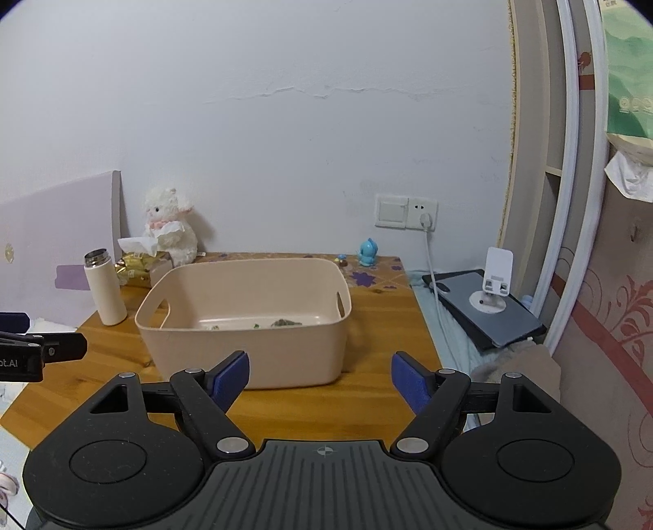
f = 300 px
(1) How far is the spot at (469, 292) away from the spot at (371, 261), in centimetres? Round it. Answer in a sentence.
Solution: A straight line from the spot at (469, 292) to the spot at (371, 261) would be 27 centimeters long.
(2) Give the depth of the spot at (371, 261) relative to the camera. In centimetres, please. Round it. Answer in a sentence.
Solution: Relative to the camera, the spot at (371, 261) sits at a depth of 78 centimeters.
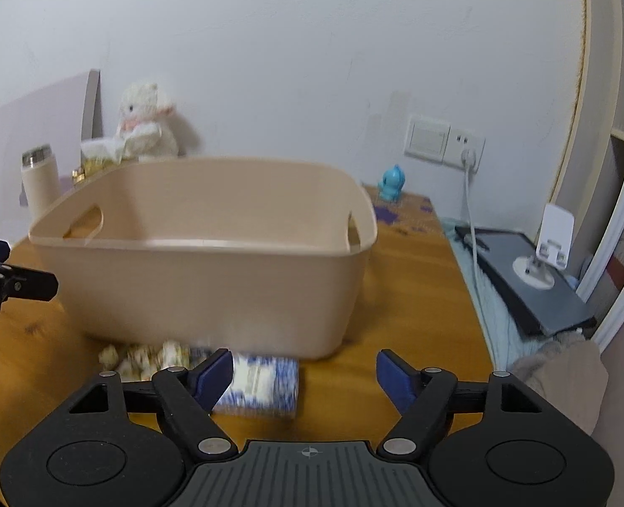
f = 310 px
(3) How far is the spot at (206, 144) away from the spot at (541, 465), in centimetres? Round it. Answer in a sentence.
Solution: A straight line from the spot at (206, 144) to the spot at (541, 465) would be 76 centimeters long.
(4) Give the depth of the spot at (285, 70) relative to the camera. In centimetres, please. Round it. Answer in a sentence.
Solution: Relative to the camera, the spot at (285, 70) sits at a depth of 57 centimeters.
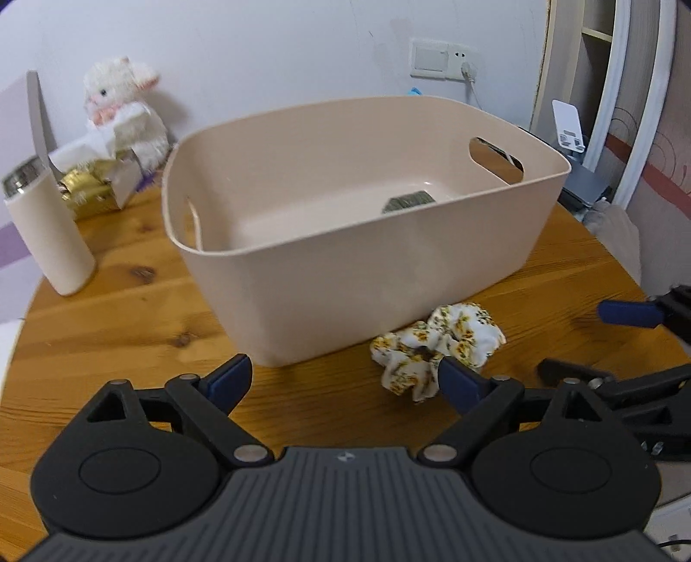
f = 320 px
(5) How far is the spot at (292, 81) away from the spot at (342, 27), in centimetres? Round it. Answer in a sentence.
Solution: A straight line from the spot at (292, 81) to the spot at (342, 27) would be 15 centimeters long.
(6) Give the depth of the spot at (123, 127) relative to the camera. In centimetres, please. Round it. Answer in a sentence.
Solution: Relative to the camera, the spot at (123, 127) sits at a depth of 37 centimeters.
